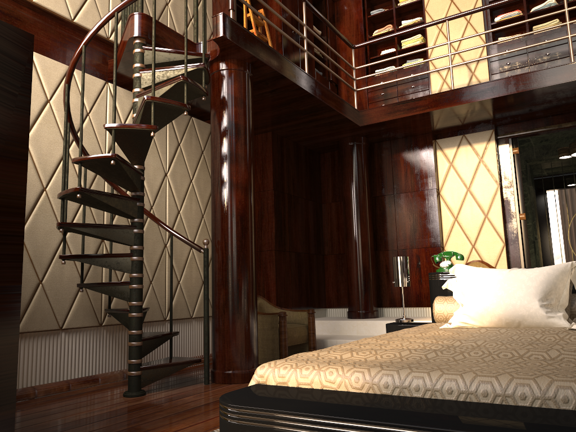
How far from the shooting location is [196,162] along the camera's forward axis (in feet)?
14.5

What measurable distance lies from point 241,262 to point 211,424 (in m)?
1.27

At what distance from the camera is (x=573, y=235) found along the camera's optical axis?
6.27 metres

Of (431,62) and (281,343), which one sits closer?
(281,343)

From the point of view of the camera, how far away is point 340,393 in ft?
3.88

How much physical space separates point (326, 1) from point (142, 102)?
408cm

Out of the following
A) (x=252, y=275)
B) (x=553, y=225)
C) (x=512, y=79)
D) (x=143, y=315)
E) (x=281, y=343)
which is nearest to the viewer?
(x=143, y=315)

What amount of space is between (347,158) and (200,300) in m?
2.22

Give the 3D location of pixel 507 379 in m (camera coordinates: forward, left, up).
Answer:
(1.05, -0.46, -0.35)

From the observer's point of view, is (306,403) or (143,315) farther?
(143,315)

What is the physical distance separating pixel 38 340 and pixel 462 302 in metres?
2.47

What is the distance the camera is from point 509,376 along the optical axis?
3.48 ft

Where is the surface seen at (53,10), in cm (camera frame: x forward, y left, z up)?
(335, 158, 138)

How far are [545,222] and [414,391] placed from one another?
614cm

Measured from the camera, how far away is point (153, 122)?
2766mm

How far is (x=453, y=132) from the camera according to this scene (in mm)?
5322

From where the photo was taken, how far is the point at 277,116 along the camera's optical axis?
468 centimetres

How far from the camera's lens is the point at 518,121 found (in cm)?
505

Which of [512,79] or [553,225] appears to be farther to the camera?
[553,225]

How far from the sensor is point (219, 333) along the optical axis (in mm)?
3264

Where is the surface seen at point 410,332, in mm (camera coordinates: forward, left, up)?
(2136, -526, -500)

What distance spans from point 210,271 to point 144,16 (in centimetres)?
218

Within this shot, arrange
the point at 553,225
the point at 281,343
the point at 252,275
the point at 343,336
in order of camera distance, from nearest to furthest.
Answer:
the point at 252,275
the point at 281,343
the point at 343,336
the point at 553,225
